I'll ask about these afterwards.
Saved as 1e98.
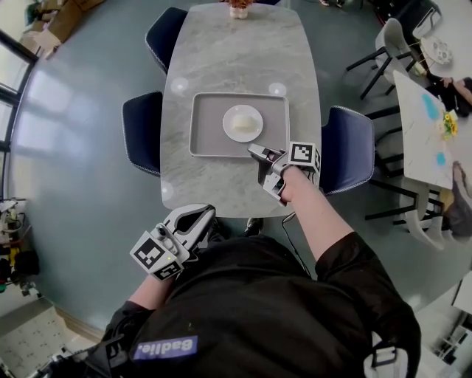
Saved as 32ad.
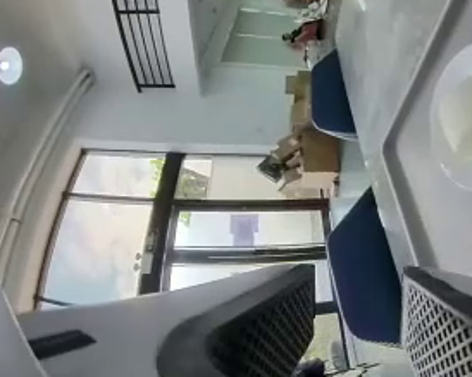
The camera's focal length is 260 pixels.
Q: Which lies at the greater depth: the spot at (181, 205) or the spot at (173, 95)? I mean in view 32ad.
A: the spot at (173, 95)
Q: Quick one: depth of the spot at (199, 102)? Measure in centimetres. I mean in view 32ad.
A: around 484 centimeters
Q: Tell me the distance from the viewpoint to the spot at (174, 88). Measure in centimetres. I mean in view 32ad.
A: around 504 centimeters
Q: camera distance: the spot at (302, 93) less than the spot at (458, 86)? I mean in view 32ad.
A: no
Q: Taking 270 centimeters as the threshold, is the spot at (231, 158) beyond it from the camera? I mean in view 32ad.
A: yes
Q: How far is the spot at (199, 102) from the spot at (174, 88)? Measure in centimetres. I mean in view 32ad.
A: around 63 centimeters
